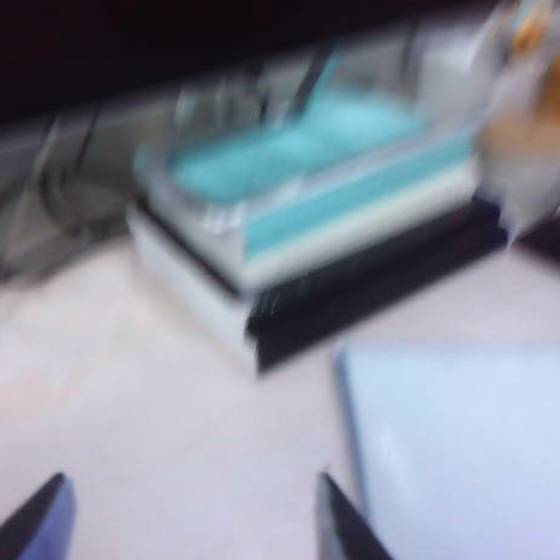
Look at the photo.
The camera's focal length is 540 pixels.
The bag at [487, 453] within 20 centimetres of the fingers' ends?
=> Nope.
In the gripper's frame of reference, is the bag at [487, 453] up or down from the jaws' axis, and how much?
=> Down 17.8 centimetres.
